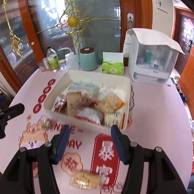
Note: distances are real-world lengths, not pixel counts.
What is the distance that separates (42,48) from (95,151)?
77.7 cm

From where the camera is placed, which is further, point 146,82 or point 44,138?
point 146,82

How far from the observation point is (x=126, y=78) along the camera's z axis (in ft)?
1.241

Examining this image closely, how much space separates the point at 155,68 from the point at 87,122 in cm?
41.2

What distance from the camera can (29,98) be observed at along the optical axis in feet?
1.484

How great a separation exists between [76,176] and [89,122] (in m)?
0.183

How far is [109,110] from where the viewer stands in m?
0.341

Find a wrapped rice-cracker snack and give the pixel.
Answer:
(86, 181)

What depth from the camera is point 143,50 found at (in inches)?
13.65

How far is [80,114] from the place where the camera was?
286 millimetres

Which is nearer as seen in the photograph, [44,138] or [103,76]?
[44,138]

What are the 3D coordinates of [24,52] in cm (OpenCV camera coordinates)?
(-123.8, -81.6, 107.1)

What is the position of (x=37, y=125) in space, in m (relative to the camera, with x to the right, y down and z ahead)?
(-0.270, 0.126, 0.338)

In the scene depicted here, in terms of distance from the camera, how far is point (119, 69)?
0.495 m

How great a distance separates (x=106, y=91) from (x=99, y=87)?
0.054 metres

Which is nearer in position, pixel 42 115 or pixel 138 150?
pixel 138 150

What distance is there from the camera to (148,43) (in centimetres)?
28.5

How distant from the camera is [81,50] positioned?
496 millimetres
